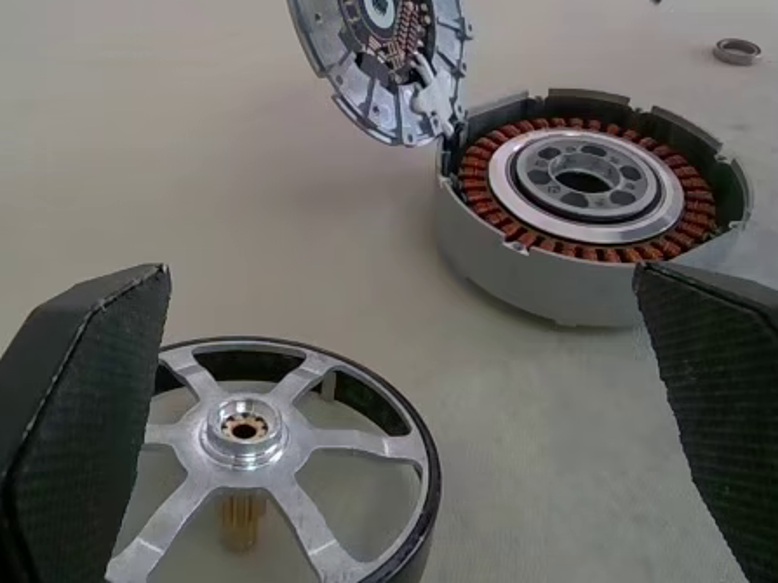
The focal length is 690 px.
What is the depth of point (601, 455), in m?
0.167
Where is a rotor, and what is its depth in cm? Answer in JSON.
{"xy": [265, 475], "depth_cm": 13.4}
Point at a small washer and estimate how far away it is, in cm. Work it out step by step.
Pixel: (737, 51)
Edges: (712, 52), (761, 52)
Apparent size = 761 − 712 = 49 px
Physical size ≈ 2.4 cm
Distance from the camera = focal length × physical size / apparent size = 690 × 2.4 / 49 = 33.8 cm
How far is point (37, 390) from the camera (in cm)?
6.3
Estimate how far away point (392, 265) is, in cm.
22.0
